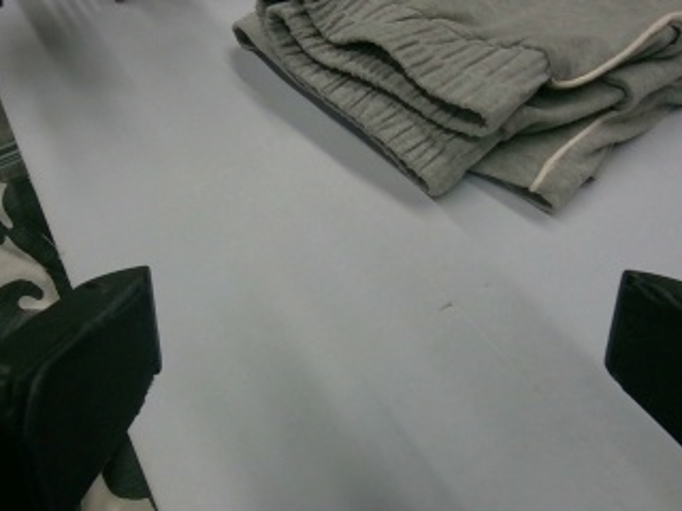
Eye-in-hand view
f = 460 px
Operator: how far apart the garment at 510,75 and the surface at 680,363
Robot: 14.1 cm
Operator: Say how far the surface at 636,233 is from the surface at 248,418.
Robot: 16.7 cm
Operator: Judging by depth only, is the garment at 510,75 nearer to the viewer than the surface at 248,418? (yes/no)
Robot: no
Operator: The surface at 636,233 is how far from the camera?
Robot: 18.7 cm
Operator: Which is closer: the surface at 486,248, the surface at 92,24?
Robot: the surface at 486,248
